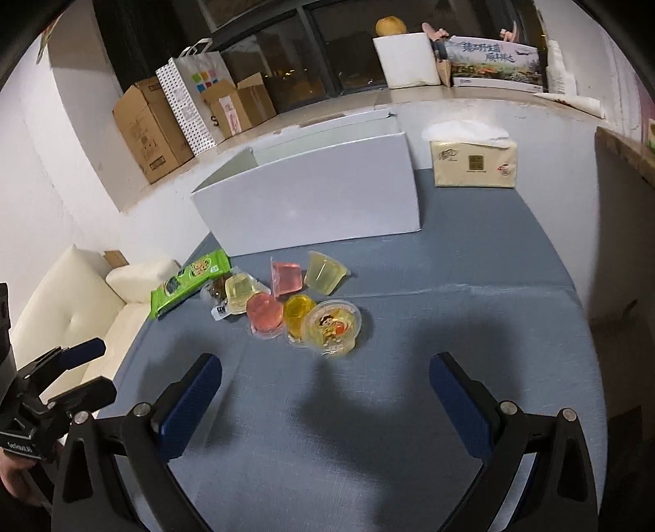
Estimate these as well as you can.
Which of pixel (407, 446) and pixel (265, 454) is at the front, depth-wise?
Pixel (407, 446).
how far is pixel (131, 158) from pixel (265, 454) in real life
Use mm.
Roughly 1084 mm.
the depth at pixel (131, 158) (mm)?
Roughly 688 mm.
Find the distance between pixel (511, 160) and the camera. Use mm.
Roughly 248 mm.
